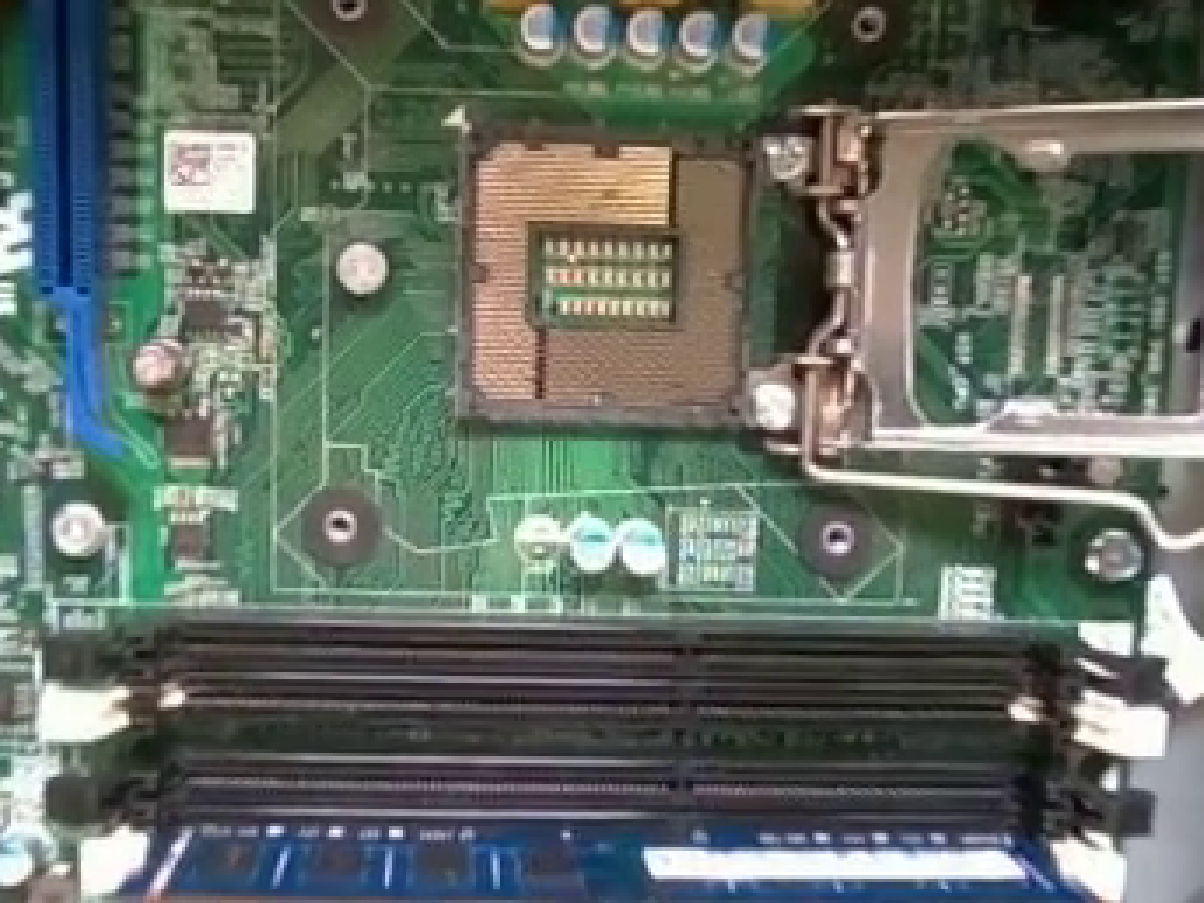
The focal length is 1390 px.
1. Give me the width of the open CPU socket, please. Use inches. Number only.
1.6
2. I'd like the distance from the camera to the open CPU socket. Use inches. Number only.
8.0
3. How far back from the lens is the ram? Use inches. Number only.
7.7
